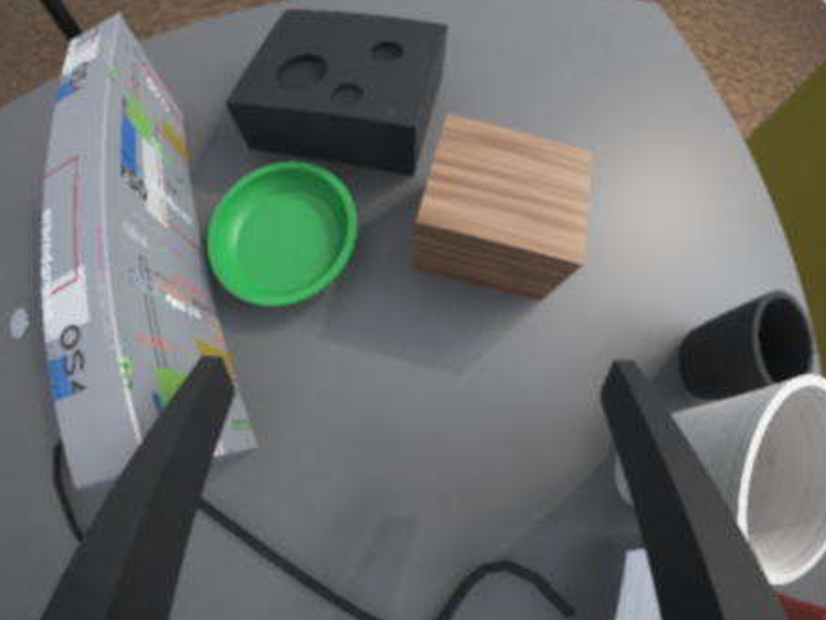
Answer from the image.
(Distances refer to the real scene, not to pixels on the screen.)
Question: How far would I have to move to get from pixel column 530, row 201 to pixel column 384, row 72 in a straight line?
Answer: 4 in.

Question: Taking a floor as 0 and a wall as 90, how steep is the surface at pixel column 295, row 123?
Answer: 90°.

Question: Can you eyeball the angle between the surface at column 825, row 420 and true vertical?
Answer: 6°.

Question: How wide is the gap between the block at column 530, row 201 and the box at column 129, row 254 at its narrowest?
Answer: 4 in.

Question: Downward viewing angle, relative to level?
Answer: 76°.

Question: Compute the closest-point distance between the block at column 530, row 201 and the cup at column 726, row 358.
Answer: 3 in.

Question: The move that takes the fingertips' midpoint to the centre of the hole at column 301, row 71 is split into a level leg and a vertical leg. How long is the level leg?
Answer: 6 in.

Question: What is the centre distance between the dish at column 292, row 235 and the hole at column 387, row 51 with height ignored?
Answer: 4 in.

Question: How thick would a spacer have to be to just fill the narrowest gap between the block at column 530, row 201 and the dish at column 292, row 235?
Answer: 1 in.

